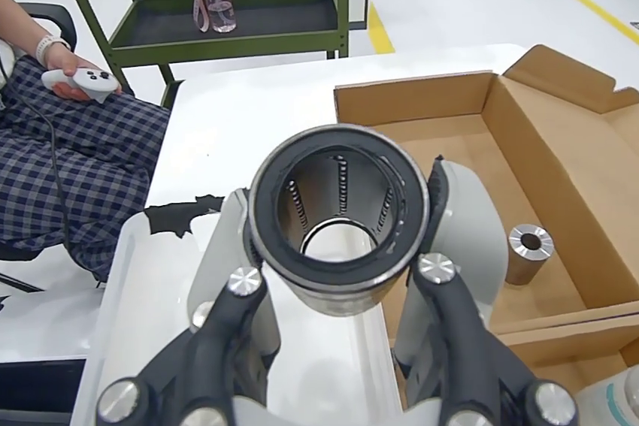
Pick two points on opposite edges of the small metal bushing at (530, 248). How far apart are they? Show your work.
Physical span ~ 5.5 cm
Edges: (530, 282), (531, 224)
Span in pixels = sqrt((531 - 530)**2 + (282 - 224)**2) = 58 px
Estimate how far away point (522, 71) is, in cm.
45.3
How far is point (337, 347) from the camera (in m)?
0.318
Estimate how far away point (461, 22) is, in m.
2.017
